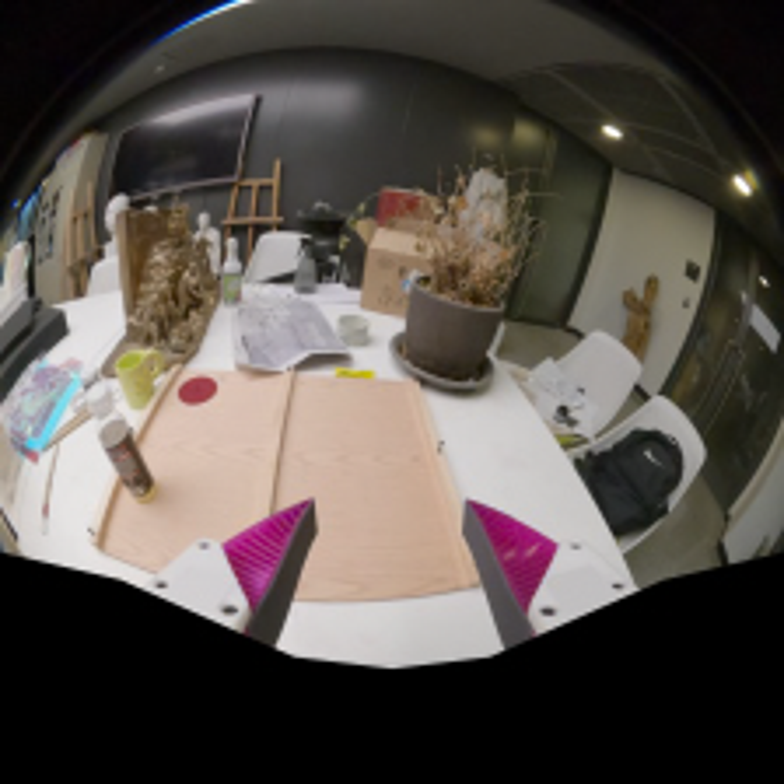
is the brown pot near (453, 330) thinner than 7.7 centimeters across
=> no
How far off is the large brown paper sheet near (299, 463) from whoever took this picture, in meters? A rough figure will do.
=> 0.45 meters
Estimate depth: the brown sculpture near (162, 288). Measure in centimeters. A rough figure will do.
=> 52 centimeters
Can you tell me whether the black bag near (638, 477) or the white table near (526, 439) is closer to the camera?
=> the white table
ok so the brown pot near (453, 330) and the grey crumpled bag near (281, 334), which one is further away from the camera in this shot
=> the grey crumpled bag
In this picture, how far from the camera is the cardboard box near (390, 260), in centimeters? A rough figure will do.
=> 89 centimeters
